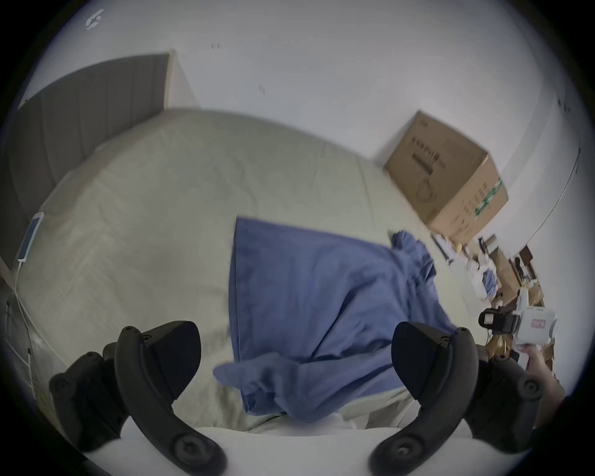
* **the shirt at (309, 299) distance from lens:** 0.274 m
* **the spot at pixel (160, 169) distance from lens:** 0.343 m
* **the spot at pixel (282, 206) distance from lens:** 0.405 m
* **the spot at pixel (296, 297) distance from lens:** 0.269 m
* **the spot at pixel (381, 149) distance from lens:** 1.016 m
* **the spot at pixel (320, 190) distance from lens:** 0.514 m
